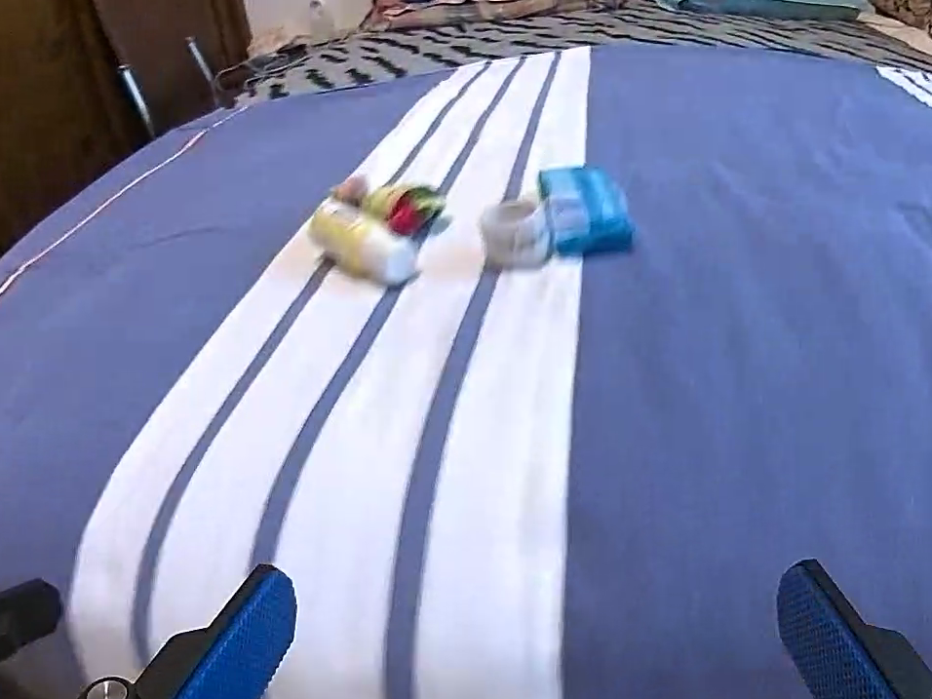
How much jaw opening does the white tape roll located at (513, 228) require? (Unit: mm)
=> 33
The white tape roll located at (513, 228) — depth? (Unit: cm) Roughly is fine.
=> 29
